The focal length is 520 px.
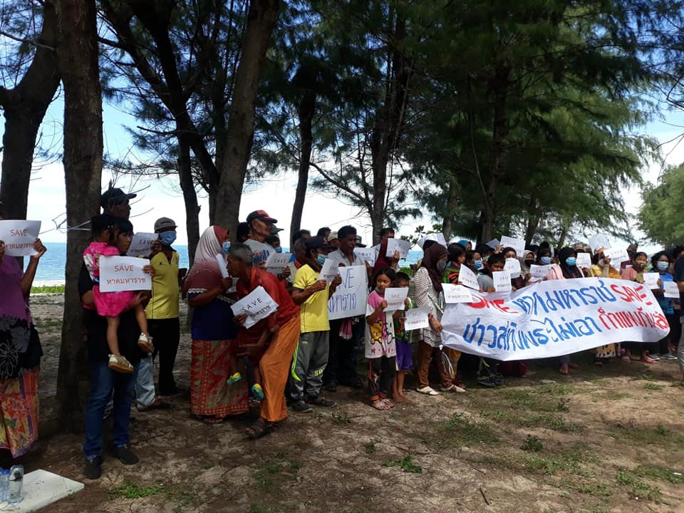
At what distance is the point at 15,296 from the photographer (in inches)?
136

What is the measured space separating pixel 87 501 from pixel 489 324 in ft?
14.8

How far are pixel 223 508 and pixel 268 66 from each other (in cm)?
727

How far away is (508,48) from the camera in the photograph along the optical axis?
8.42 metres

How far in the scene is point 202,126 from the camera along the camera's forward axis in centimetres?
869

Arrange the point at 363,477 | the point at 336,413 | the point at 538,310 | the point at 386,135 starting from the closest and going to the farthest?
the point at 363,477 → the point at 336,413 → the point at 538,310 → the point at 386,135

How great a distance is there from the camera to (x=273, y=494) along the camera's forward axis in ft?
11.5

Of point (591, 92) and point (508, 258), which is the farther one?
point (591, 92)

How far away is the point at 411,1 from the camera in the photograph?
8297 millimetres

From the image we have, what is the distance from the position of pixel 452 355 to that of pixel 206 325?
9.90 feet

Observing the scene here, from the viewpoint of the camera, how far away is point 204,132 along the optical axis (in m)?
8.58

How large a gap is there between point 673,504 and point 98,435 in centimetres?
399

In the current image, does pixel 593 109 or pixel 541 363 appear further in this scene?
pixel 593 109

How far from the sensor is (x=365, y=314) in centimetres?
556

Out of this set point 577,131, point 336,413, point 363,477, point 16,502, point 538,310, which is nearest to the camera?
point 16,502

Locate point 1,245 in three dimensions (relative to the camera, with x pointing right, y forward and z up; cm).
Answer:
(-210, 321, 7)

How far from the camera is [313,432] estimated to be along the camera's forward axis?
4660mm

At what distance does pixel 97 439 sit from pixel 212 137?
6.21 m

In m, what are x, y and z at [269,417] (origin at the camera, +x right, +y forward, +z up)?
(-0.62, 4.48, -1.38)

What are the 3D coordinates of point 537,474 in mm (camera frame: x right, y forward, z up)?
(1479, 3939, -1646)

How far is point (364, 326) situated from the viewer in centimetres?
661

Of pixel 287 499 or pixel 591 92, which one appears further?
pixel 591 92

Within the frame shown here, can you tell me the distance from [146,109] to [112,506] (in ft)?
22.9
